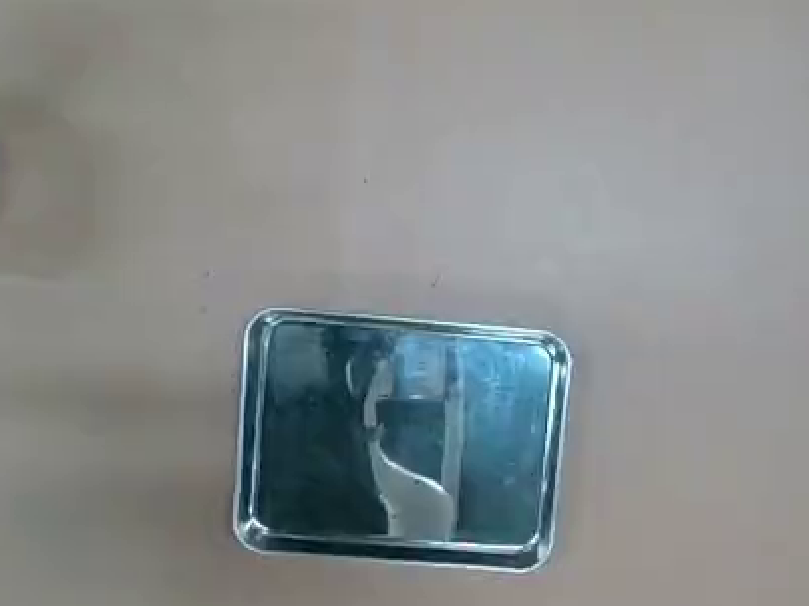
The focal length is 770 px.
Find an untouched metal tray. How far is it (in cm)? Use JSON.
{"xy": [404, 442], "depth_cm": 64.1}
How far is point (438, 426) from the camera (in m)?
0.641
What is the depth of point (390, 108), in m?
0.620
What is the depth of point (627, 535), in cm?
66.5
